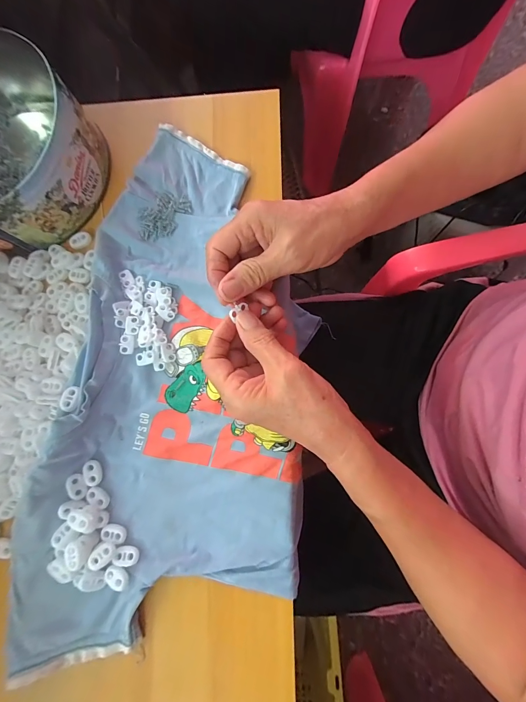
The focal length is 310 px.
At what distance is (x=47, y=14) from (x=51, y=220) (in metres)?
0.566

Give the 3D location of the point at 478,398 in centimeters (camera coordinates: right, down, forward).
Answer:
(20.9, 4.6, 30.1)

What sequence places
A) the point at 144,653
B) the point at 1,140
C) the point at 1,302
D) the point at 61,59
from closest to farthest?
the point at 144,653 → the point at 1,302 → the point at 1,140 → the point at 61,59

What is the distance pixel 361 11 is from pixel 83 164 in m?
0.541

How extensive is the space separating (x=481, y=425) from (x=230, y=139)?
0.386 m

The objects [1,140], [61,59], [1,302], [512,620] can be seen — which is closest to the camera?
[512,620]

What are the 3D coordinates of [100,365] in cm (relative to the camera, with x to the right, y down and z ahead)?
(-14.8, 1.3, 28.3)

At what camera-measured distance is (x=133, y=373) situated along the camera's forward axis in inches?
11.61

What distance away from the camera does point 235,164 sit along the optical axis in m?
0.324

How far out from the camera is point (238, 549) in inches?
10.56

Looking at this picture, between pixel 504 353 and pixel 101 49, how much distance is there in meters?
0.874

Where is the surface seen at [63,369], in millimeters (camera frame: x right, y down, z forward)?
(-187, 17, 291)

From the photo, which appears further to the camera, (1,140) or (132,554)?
(1,140)

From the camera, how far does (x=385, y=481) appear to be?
0.223 meters

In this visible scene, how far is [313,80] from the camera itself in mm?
643

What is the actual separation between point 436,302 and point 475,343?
15.2 centimetres

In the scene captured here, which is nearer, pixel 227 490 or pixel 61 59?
pixel 227 490

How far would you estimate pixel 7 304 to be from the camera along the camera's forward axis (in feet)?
1.009

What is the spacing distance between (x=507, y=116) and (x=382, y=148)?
76.1 cm

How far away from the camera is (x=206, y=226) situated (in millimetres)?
319

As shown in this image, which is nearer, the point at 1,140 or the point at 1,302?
the point at 1,302

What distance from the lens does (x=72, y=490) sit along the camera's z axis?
277 mm

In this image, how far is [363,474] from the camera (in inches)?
8.82
